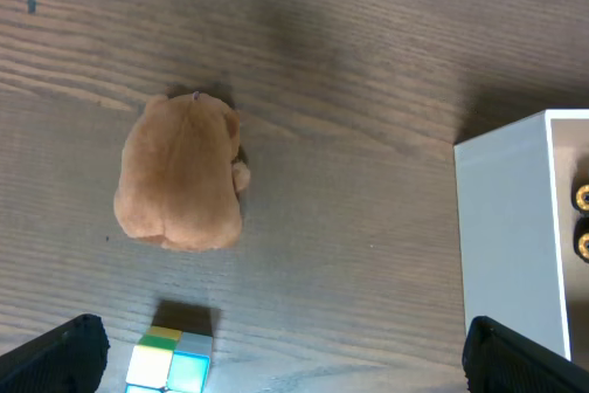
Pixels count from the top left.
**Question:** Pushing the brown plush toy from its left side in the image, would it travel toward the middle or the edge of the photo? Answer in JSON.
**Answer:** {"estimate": "the middle"}

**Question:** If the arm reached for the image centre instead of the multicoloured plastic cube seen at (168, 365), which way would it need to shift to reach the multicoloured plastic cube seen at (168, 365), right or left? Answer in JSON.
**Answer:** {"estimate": "left"}

